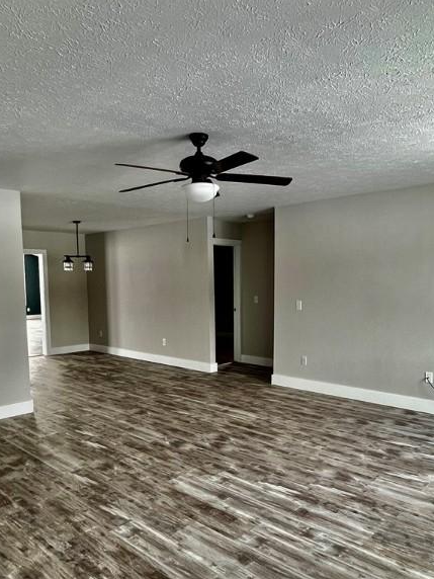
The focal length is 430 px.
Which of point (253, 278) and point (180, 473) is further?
point (253, 278)

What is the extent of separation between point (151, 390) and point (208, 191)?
12.0ft

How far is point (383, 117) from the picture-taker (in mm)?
2876

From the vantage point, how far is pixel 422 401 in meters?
4.85

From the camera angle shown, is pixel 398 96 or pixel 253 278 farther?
pixel 253 278

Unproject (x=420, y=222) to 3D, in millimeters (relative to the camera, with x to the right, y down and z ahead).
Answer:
(2259, -732, 4910)

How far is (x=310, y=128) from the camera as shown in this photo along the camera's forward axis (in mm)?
3030

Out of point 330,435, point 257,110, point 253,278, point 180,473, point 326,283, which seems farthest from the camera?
point 253,278

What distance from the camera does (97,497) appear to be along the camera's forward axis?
286 cm

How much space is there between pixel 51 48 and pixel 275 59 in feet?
3.33

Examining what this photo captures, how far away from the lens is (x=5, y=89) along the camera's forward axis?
7.59 feet

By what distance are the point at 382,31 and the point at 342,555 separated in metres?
2.57

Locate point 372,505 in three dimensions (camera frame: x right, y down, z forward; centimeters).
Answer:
(104, 145, 280)

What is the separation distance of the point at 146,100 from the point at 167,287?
526 centimetres

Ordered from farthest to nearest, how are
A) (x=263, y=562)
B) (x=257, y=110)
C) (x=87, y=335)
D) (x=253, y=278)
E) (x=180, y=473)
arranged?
(x=87, y=335), (x=253, y=278), (x=180, y=473), (x=257, y=110), (x=263, y=562)

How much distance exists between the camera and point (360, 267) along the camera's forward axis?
537 cm

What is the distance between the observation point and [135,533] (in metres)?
2.44

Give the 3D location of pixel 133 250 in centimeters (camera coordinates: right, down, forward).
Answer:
(-163, -73, 828)

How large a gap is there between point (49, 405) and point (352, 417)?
11.9 ft

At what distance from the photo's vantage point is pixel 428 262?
4.86m

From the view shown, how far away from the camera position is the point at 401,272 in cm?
505

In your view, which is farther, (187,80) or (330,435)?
(330,435)

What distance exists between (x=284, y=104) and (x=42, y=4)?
144cm
